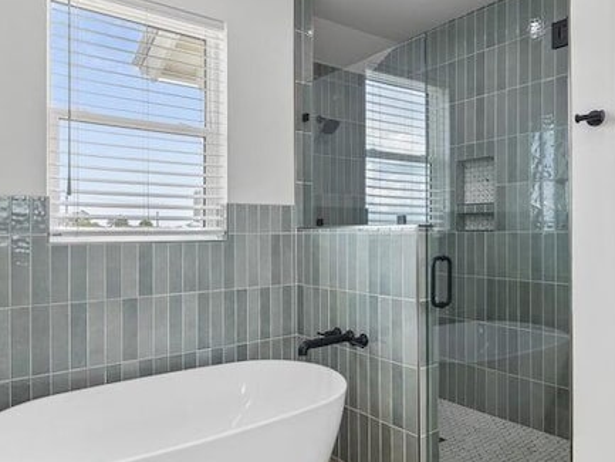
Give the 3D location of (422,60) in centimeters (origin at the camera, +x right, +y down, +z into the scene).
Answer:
(67, -99, 298)

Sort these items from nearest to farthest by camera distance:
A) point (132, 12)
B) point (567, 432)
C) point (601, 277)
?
point (601, 277) < point (567, 432) < point (132, 12)

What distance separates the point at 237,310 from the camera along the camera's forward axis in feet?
8.88

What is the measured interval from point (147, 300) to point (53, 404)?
2.00 feet

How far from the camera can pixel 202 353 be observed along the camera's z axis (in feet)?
8.44

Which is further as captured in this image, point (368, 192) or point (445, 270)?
point (368, 192)

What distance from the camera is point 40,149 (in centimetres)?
216

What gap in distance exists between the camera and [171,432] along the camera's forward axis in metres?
2.26

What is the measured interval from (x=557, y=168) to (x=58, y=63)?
224cm

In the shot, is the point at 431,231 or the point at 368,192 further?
the point at 368,192

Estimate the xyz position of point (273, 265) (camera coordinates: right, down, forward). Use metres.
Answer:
(-0.20, 0.20, 2.86)

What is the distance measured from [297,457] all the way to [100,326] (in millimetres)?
1098

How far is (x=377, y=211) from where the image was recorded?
9.13ft

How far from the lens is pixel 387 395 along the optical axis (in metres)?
2.44

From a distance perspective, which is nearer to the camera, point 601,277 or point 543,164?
point 601,277

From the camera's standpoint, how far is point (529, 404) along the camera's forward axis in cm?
240

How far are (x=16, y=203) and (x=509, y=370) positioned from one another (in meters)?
2.40

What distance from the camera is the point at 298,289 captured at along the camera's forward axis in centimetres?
296

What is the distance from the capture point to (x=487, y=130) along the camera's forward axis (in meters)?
2.62

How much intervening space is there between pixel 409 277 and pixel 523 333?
2.07ft

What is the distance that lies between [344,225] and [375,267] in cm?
45

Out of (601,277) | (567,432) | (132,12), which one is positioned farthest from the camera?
(132,12)

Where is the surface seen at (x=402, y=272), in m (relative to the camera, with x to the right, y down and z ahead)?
(0.45, 0.20, 2.37)
